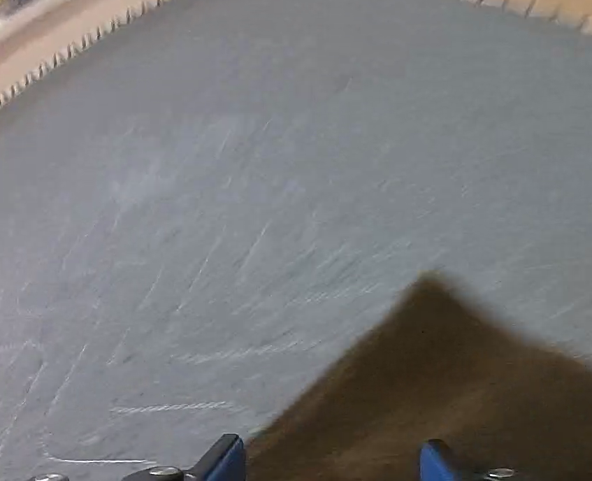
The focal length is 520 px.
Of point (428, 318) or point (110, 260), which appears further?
point (110, 260)

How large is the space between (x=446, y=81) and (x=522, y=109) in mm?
73

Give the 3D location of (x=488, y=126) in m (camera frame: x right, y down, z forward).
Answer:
(0.124, -0.078, 0.322)

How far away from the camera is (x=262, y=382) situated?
9.21 inches

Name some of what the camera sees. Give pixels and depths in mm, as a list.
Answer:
- pants (444, 387): 201 mm

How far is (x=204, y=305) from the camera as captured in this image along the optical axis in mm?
284

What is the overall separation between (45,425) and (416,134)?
0.966ft

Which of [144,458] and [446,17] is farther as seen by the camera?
[446,17]

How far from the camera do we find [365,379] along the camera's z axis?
0.22 m

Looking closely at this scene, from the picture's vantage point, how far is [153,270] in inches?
12.77

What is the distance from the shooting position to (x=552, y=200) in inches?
10.13

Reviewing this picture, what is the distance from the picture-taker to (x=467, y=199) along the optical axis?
10.96 inches

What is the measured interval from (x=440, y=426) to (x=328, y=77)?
1.103 ft

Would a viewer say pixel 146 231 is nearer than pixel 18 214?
Yes

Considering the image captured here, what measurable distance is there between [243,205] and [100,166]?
0.690ft

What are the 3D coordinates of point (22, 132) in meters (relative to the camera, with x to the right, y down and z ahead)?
(-0.398, -0.171, 0.675)

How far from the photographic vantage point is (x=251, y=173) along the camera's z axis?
0.36 m

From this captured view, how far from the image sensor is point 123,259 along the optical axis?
0.35m
